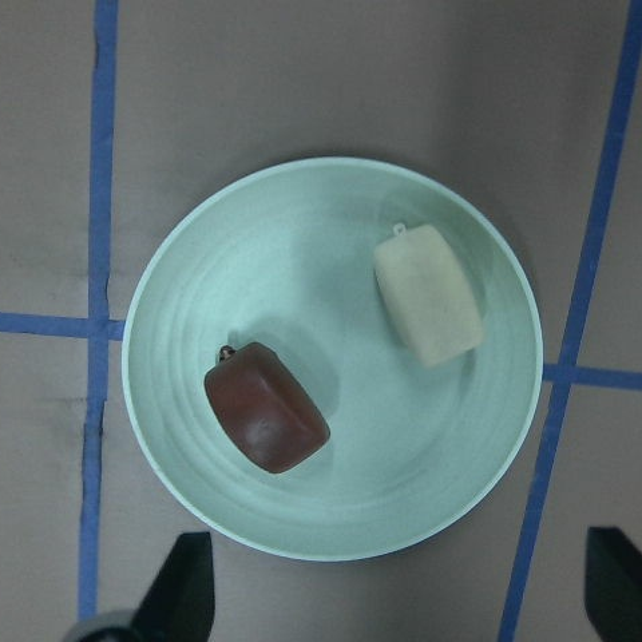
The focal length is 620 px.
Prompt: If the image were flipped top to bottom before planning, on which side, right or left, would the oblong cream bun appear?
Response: Right

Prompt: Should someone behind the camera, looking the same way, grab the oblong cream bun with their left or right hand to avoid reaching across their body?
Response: Right

